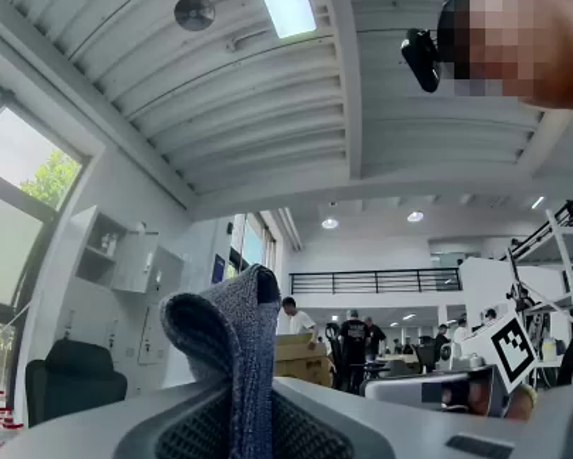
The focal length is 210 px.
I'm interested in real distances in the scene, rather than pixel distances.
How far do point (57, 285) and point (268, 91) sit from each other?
6.554 feet

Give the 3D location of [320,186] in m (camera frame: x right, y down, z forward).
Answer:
(0.336, -0.428, 2.181)

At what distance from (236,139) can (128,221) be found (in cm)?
130.5

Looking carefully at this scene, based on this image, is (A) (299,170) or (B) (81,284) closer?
(B) (81,284)

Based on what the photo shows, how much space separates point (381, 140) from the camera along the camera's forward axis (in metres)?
1.99

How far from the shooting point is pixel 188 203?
100.14 inches

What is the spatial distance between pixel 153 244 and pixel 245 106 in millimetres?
1348

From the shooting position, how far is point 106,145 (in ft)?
4.97

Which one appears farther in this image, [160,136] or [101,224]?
[160,136]

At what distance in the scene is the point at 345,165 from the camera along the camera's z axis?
2214 millimetres

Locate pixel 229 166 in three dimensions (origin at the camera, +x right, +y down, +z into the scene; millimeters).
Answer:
(-602, -708, 2328)

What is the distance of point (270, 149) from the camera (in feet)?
7.08

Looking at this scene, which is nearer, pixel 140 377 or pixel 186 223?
pixel 140 377

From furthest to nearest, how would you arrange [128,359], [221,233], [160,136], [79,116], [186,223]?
[221,233]
[186,223]
[160,136]
[79,116]
[128,359]

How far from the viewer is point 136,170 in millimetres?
1869

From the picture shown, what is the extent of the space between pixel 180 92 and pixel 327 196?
163.6 centimetres

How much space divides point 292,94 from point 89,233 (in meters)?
1.75

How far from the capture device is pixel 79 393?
55.9 cm

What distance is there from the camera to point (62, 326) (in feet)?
2.17

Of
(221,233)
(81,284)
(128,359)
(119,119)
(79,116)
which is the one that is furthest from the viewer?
(221,233)

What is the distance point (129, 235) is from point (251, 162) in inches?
57.77

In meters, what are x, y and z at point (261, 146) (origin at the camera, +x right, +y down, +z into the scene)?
(-0.234, -0.829, 2.132)

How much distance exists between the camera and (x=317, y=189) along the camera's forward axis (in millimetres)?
2176
